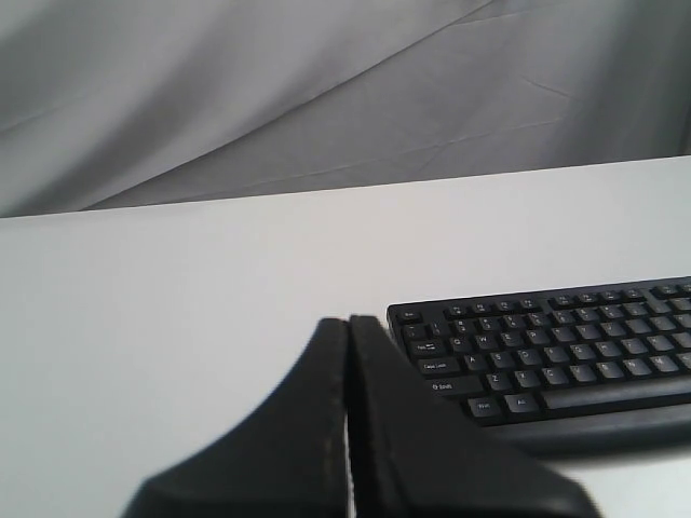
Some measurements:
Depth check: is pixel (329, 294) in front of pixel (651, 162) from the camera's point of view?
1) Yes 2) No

1)

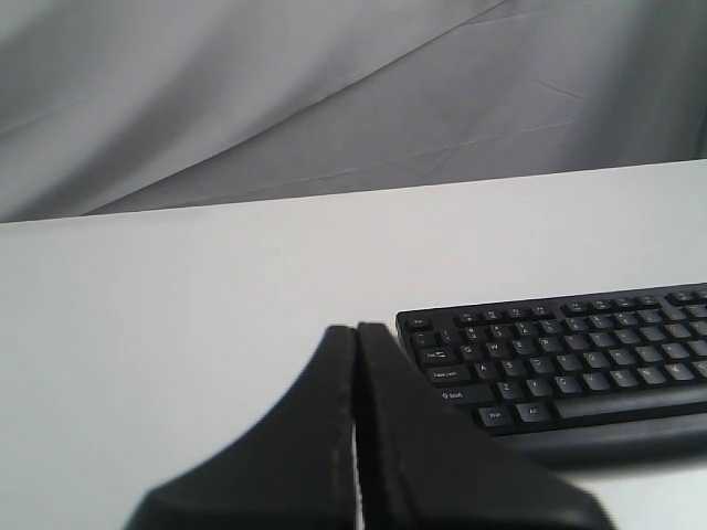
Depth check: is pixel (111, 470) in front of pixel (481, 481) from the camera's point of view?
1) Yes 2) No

2)

